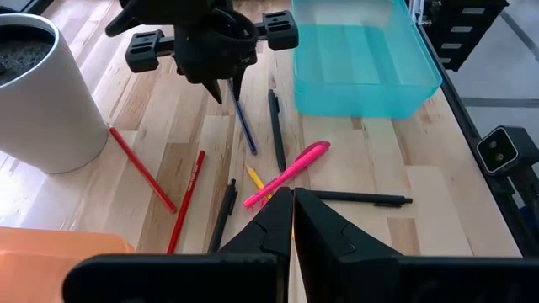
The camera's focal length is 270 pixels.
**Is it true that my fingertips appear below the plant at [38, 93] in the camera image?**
Yes.

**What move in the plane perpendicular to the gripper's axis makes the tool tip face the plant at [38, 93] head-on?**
That's 22.1cm left and 2.4cm up.

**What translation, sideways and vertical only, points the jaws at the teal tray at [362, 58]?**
Roughly 14.4cm right and 5.0cm up.

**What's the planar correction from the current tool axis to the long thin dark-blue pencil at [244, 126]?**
Go 4.8cm left and 3.7cm down.

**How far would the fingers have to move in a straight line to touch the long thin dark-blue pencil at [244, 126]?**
About 27.3cm straight-line.

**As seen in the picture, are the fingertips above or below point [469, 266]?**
In the picture, the fingertips are above point [469, 266].

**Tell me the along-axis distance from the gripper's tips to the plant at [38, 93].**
15.0cm in the pointing direction.

